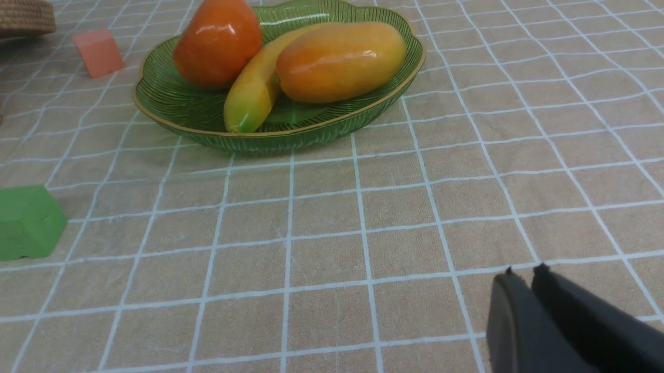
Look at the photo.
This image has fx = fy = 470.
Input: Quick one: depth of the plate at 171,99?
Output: 0.421 m from the camera.
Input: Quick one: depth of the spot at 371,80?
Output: 0.386 m from the camera.
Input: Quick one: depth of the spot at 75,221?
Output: 0.334 m from the camera.
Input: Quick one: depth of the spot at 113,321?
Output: 0.267 m from the camera.
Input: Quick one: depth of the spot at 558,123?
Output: 0.365 m from the camera.
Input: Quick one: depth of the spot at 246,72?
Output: 0.389 m from the camera.
